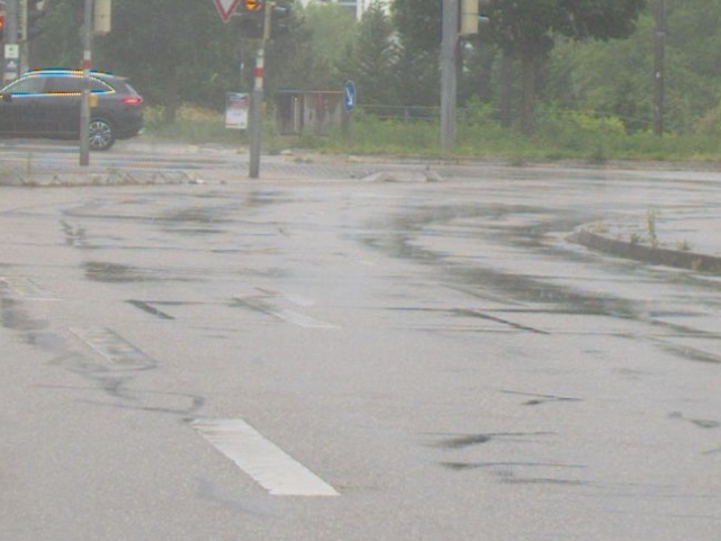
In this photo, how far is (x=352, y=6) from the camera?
197ft

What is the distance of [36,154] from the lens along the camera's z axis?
52983mm

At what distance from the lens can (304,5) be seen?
59945 mm

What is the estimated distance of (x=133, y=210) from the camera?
198 feet

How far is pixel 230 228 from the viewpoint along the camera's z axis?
198 ft

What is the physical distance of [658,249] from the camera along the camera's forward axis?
38049 mm

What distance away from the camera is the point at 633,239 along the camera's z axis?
131ft

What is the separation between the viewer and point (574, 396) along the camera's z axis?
61.2ft

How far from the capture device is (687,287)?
3683cm
